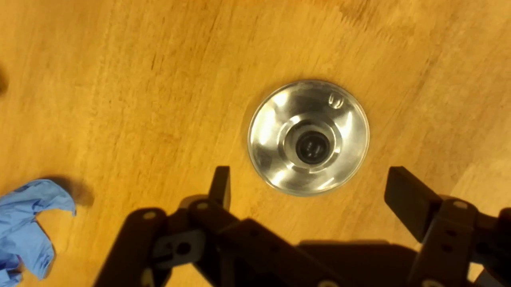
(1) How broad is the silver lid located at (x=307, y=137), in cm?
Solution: 9.4 cm
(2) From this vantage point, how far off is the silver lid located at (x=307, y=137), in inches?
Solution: 8.2 in
